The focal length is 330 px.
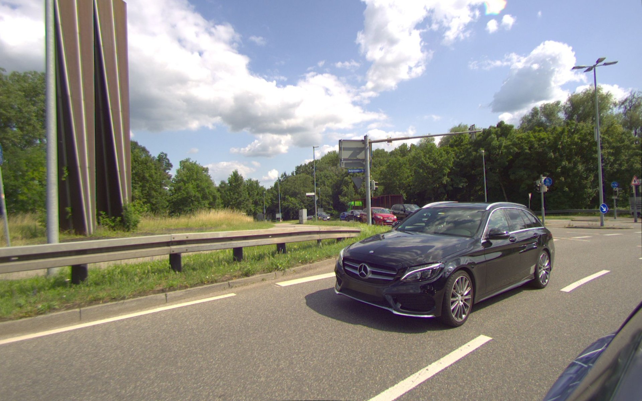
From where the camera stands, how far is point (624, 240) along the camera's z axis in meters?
13.1

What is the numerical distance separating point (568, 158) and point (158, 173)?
63961mm

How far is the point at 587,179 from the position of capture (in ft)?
132

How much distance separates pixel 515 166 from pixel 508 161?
1.64 meters

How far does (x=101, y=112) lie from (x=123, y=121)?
3.38 ft

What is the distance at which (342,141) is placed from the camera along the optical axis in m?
20.5

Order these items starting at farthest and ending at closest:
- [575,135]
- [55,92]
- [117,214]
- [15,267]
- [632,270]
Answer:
[575,135] → [117,214] → [632,270] → [55,92] → [15,267]

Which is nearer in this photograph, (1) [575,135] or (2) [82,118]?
(2) [82,118]

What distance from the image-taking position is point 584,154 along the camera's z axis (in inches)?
1679

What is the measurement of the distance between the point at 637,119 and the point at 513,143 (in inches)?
793

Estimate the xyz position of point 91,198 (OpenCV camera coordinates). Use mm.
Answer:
(-10157, 106, 14971)

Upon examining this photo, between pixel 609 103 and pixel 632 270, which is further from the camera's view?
pixel 609 103

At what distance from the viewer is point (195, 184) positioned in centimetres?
6891

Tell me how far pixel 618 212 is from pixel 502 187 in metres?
13.8

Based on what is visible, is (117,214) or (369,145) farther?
(369,145)

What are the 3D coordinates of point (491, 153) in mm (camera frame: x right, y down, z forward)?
(25534, -6064, 48421)

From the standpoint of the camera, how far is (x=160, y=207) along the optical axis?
60.1 metres

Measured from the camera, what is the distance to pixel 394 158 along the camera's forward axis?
195ft

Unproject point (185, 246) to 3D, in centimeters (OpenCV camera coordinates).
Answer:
(-217, 79, 550)

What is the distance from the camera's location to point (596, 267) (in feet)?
24.2

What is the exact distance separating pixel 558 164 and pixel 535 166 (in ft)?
8.36

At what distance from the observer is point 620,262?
8.01 meters

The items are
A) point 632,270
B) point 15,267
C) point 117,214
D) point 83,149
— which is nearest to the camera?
point 15,267
